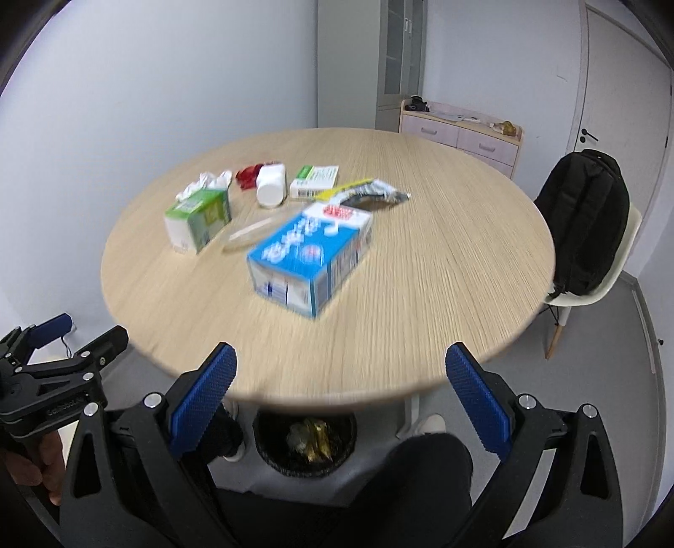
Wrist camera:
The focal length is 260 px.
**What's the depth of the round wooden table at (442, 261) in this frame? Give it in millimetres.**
259

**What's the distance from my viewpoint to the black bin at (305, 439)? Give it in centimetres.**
67.9

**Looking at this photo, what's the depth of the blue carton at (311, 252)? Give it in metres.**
0.197

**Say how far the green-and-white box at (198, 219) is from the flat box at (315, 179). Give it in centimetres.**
18.1

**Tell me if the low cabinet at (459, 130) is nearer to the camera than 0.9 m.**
No

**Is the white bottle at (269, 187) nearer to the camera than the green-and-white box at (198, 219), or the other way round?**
green-and-white box

